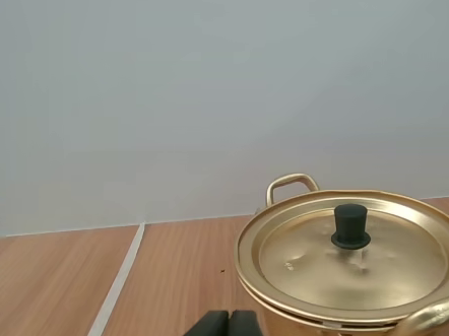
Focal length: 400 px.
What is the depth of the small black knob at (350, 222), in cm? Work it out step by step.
Physical size ≈ 3.4 cm
Opposite edges: (350, 203), (350, 250)
Apparent size = 250 - 203 = 47 px
Depth = focal length × physical size / apparent size = 400 × 3.4 / 47 = 28.9 cm
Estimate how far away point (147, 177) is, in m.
0.470
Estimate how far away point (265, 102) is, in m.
0.431
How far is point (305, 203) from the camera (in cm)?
35.0
